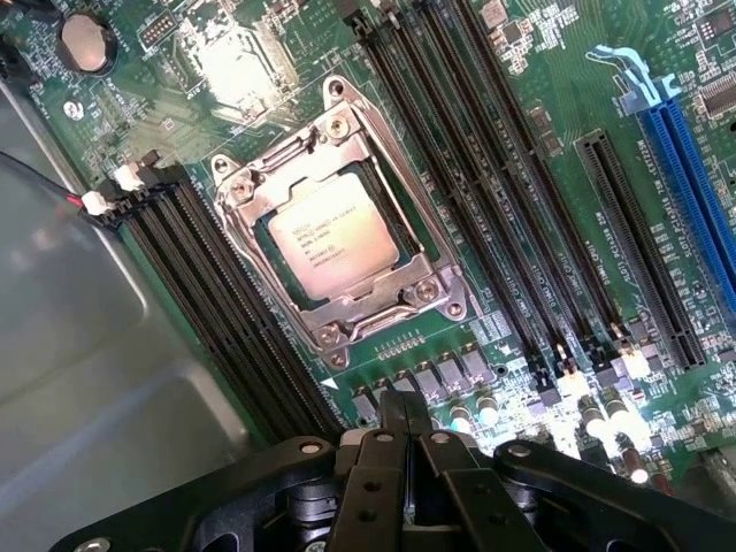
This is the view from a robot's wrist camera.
How far away from the viewer does the cpu @ (334, 238) sit in centimetres? Just the number.

17.6

More than 40 cm between the camera and the spot at pixel (382, 357)? (Y/N)

N

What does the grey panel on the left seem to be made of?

Metal

Which one is farther, camera-wise: the spot at pixel (396, 41) or the spot at pixel (696, 457)?

spot at pixel (696, 457)

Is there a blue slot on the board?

Yes, there is a blue slot on the right side of the board.

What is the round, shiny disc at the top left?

A coin cell battery

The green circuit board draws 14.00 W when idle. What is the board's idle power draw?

14.00 W

Which of these two is further from the camera: the spot at pixel (306, 467), the spot at pixel (503, 235)?

spot at pixel (503, 235)

